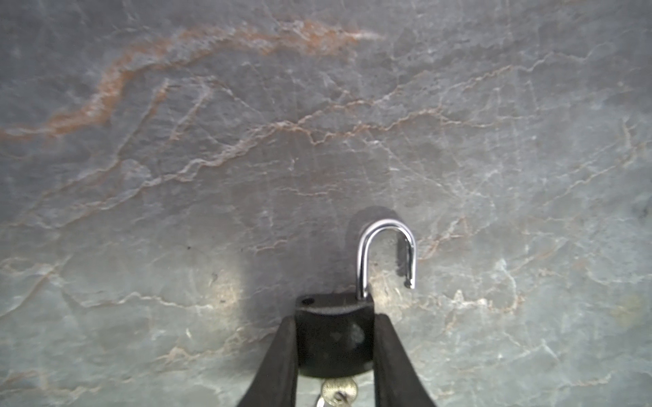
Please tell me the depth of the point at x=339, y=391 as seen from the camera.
The distance between the lens and the point at x=339, y=391 is 9.9 centimeters.
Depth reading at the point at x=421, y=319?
From the lens, the point at x=421, y=319 is about 10.8 centimeters away.
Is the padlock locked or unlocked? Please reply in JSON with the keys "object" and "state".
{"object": "padlock", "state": "unlocked"}
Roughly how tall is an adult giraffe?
About 4.5 to 5.5 metres
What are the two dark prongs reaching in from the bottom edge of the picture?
They are the fingers of the gripper.
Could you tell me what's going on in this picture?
A black padlock with its shiny metal shackle swung open is between two dark gripper fingers at the bottom of the view. Behind it is a grey, stone-like surface crossed by pale and rusty-orange veins. A small round brass-coloured piece shows just below the lock.
